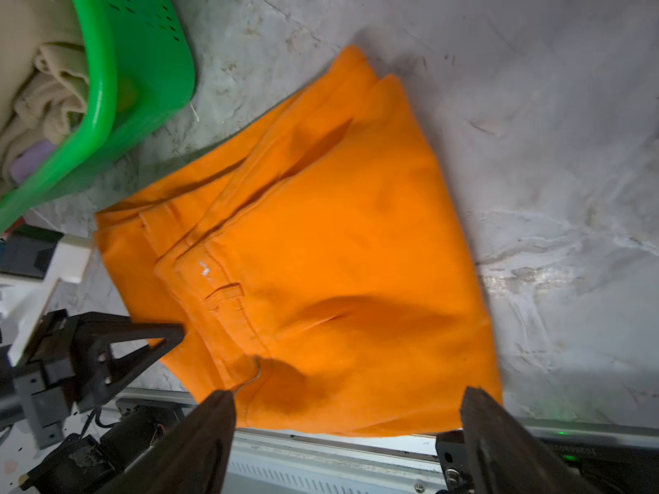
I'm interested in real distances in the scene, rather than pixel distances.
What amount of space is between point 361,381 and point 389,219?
12.2cm

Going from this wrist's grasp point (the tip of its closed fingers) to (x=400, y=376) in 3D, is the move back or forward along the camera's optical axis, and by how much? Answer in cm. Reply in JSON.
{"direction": "forward", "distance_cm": 11.3}

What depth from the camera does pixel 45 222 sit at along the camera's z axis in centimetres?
49.3

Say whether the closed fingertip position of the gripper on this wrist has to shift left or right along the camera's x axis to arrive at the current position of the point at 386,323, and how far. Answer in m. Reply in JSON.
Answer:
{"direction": "right", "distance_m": 0.035}

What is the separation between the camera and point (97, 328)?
0.813ft

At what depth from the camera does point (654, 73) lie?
0.408 ft

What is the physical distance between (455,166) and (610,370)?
16.1 centimetres

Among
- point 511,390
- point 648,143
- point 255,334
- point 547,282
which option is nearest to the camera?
point 648,143

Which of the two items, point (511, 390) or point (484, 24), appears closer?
point (484, 24)

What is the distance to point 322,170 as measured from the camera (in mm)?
188

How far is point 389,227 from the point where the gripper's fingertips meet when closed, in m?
0.116

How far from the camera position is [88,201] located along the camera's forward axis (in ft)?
1.336

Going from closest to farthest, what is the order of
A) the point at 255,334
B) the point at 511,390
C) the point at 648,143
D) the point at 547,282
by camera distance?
the point at 648,143 < the point at 547,282 < the point at 511,390 < the point at 255,334

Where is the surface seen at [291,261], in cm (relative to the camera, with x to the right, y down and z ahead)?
(-2.9, 1.0, 22.3)

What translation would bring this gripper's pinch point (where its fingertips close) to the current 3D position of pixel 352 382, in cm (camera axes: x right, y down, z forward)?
(1.1, 5.1, 12.7)

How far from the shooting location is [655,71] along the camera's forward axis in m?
0.124

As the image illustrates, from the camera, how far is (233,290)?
0.255 m

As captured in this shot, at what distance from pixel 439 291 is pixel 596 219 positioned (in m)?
0.099

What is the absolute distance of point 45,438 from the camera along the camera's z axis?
0.722 feet

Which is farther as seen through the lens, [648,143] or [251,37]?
[251,37]

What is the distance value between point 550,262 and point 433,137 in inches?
4.20

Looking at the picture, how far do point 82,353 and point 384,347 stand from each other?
241mm

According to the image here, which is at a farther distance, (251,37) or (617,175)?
(251,37)

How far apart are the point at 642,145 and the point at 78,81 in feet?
1.047

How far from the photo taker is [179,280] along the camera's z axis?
0.275m

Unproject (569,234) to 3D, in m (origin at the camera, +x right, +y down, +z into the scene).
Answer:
(0.147, -0.007, 0.159)

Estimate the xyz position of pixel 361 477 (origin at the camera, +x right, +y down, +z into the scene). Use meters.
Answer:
(0.038, 0.242, 0.311)
